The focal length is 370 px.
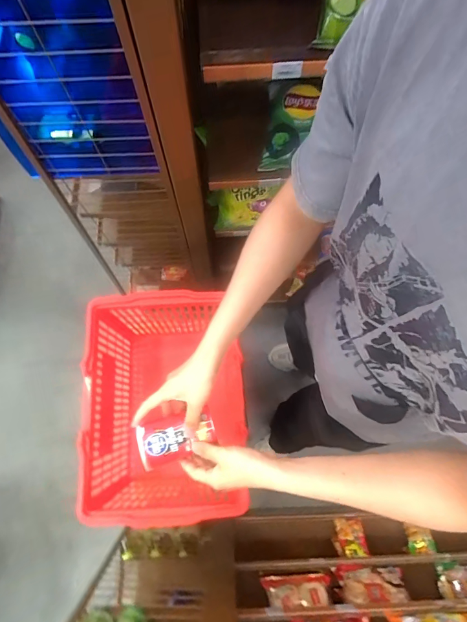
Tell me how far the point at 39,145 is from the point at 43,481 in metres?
1.493

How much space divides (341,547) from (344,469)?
1049mm

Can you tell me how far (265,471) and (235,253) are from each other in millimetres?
939

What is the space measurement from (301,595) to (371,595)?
7.36 inches

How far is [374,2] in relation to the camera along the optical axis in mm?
262

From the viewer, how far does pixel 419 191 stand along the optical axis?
0.261m

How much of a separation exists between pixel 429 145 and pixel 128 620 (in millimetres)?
857

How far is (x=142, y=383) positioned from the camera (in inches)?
36.13

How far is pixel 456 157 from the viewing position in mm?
236

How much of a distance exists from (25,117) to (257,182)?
45.2 cm

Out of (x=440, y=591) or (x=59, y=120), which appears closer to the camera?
(x=59, y=120)

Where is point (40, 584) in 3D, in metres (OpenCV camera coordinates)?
(-0.785, 1.114, 1.499)

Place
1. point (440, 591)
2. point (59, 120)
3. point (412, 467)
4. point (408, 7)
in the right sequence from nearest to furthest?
point (408, 7), point (412, 467), point (59, 120), point (440, 591)

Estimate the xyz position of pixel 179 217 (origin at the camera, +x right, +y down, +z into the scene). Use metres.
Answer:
(-0.124, -0.215, 0.848)

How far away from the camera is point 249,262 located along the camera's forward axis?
512mm

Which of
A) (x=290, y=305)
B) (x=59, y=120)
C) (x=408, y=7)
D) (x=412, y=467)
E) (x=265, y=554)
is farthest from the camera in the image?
(x=265, y=554)

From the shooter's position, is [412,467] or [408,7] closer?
[408,7]

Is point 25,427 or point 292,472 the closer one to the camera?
point 292,472

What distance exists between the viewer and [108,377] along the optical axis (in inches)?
30.46

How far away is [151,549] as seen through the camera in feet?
3.519

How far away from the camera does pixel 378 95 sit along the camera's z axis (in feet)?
0.908

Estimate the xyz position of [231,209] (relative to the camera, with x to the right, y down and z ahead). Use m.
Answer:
(-0.004, -0.264, 0.961)

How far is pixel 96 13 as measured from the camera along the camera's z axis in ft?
1.321
